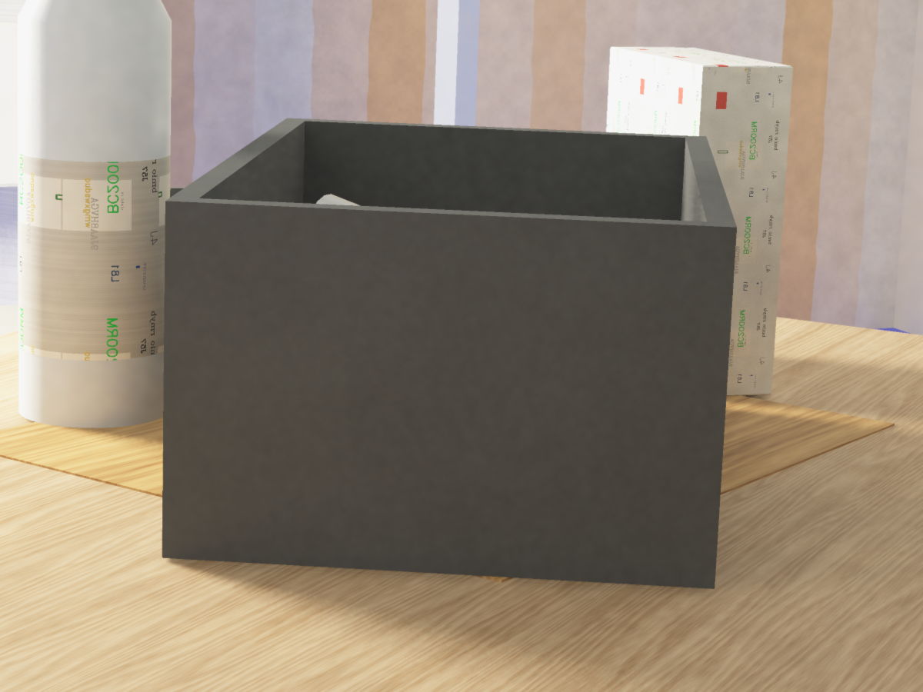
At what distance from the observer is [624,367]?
1.026 meters

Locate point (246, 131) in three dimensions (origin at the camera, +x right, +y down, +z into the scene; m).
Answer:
(-0.464, -0.462, 4.844)

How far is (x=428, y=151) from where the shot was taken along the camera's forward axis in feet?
4.535

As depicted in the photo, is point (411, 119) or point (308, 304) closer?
point (308, 304)

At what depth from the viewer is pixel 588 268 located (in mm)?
1018

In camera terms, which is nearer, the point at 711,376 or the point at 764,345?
the point at 711,376

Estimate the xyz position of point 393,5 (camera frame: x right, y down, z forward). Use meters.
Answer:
(-0.149, -0.746, 4.926)

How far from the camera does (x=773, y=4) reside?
5.321 metres

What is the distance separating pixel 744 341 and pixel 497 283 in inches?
17.70

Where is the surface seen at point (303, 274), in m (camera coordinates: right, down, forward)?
(-0.072, -0.033, 1.028)

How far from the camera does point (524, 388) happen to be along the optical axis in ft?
3.385

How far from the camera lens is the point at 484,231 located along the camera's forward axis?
40.09 inches

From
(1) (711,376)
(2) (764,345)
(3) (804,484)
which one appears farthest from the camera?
(2) (764,345)

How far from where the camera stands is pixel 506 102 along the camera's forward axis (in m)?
5.085

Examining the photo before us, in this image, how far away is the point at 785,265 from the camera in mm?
5482

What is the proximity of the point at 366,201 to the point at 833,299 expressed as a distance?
14.049ft

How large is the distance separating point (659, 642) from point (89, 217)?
47.1 centimetres

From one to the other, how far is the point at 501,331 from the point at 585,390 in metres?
0.047

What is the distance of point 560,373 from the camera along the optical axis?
102.9 centimetres

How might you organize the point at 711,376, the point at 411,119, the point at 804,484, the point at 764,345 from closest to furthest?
the point at 711,376 → the point at 804,484 → the point at 764,345 → the point at 411,119

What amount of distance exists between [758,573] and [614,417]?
113 mm

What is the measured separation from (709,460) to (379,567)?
6.39 inches
